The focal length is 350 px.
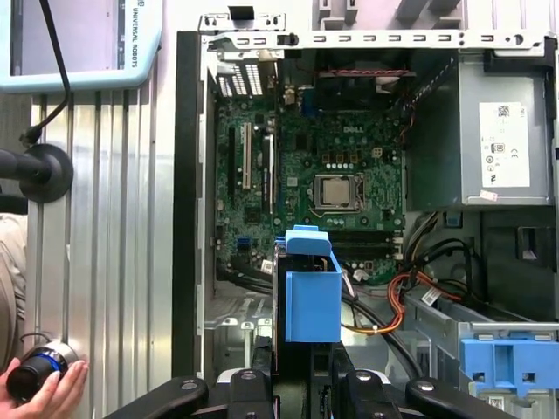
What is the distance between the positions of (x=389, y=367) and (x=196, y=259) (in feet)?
0.869

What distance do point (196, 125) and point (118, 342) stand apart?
13.35 inches

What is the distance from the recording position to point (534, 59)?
304mm

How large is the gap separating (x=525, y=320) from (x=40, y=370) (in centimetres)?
55.4

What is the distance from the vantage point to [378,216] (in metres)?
0.450

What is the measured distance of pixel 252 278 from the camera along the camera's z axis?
0.389m

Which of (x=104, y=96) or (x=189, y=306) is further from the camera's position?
(x=104, y=96)

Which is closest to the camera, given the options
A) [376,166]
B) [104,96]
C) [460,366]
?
[460,366]

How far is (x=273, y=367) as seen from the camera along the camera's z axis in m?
0.127

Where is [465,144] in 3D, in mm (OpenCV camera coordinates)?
(169, -63, 312)

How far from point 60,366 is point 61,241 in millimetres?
165

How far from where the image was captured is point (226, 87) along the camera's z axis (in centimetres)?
41.8

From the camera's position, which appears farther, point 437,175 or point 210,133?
point 210,133

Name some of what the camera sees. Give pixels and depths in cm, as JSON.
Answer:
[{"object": "blue carrier", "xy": [310, 292], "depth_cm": 11.8}, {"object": "motherboard", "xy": [323, 167], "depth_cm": 45.4}]

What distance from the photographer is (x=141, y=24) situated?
445 mm

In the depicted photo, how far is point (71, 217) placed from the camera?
47.9 centimetres

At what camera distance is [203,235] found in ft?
0.999

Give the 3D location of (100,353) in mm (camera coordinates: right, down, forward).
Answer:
(-247, 192, 470)
